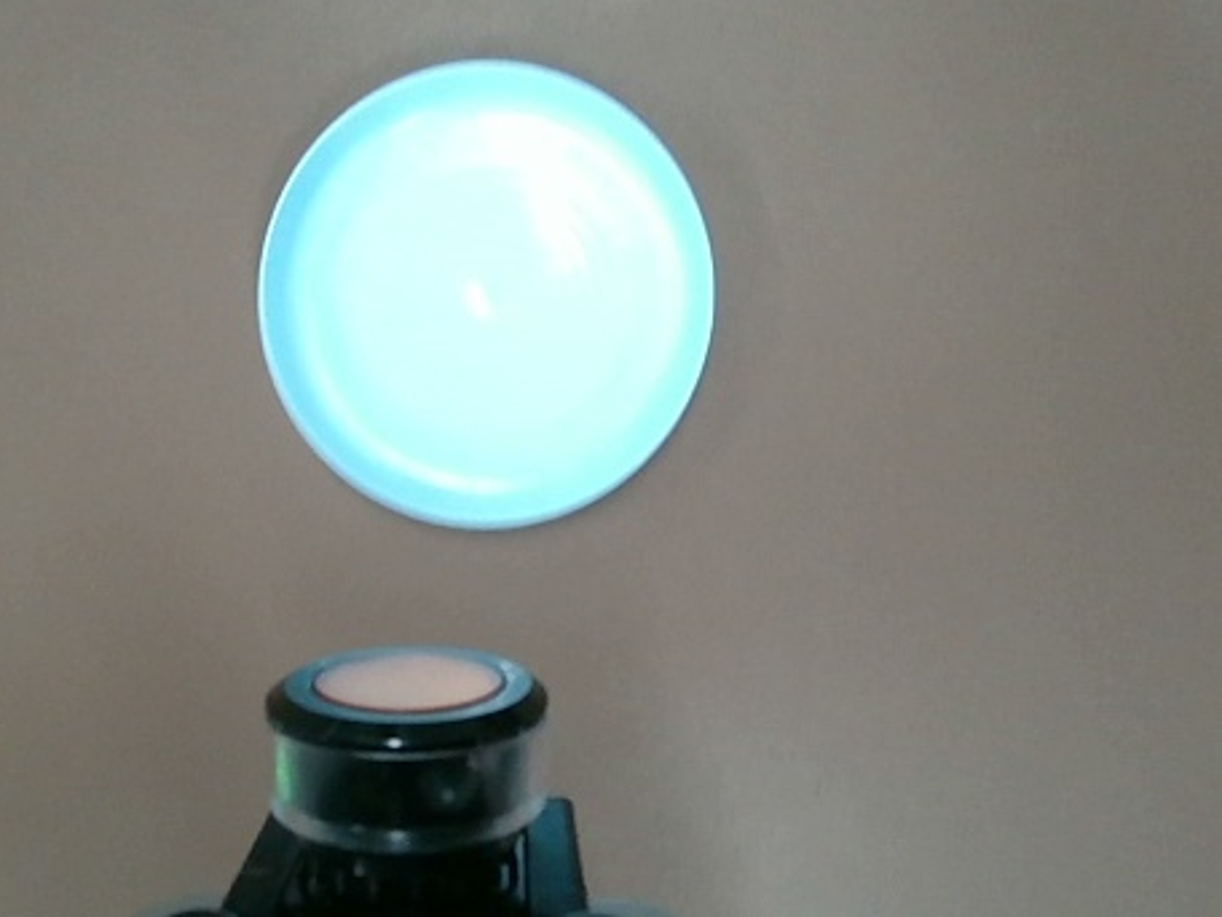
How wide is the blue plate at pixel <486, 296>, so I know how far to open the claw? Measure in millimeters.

About 186 mm

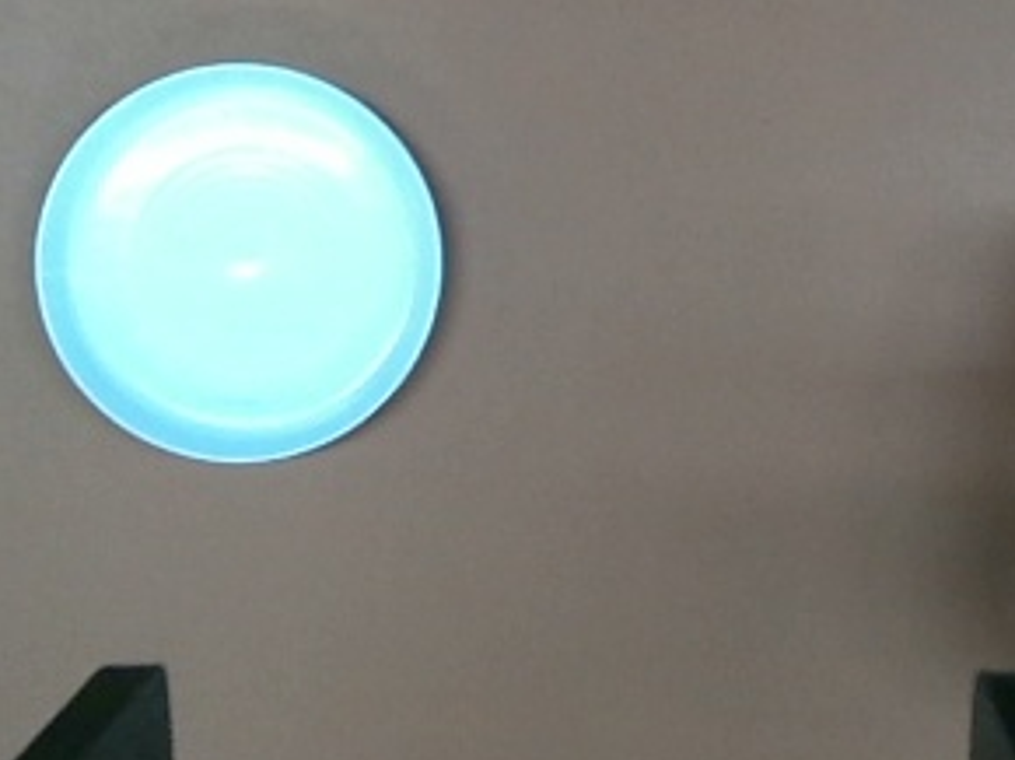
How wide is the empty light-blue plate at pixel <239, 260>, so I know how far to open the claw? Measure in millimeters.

About 189 mm

